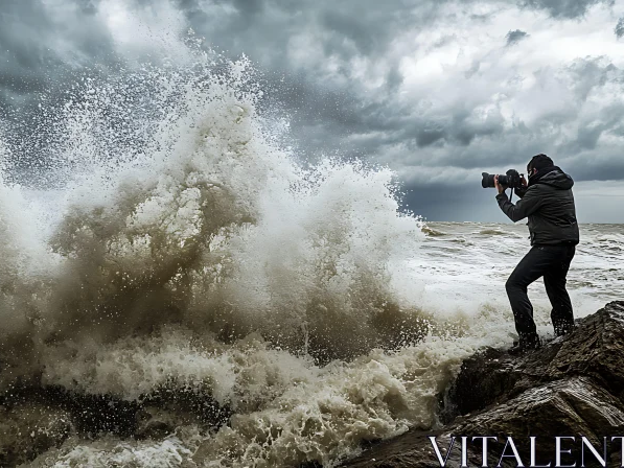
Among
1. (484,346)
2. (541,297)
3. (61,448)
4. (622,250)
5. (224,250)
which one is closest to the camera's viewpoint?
(61,448)

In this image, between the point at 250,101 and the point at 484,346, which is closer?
the point at 484,346

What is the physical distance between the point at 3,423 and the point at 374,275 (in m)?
4.04

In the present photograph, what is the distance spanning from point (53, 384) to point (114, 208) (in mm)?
1875

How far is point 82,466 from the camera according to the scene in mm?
3702

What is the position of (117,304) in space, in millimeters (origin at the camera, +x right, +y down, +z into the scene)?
(-2026, 734, 5271)

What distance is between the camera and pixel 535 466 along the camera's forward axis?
298cm

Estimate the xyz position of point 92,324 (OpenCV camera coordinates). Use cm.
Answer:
(-223, 92, 513)

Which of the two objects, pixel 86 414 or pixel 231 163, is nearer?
pixel 86 414

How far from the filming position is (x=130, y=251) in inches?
212

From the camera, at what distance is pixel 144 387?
451 cm

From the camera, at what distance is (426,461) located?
2.92m

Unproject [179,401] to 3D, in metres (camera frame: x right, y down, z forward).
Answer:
(-1.15, 1.45, 4.41)

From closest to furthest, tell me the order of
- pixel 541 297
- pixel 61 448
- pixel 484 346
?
pixel 61 448 < pixel 484 346 < pixel 541 297

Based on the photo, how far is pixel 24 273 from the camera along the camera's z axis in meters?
5.06

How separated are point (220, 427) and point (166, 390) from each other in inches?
26.3

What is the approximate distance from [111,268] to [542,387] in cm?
411

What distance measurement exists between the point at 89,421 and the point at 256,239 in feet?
8.20

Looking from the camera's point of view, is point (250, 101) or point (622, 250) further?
point (622, 250)

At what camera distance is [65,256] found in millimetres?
5208

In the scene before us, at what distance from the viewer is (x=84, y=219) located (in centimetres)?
535

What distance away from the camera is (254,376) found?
4700 millimetres

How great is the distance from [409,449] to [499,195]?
2707mm
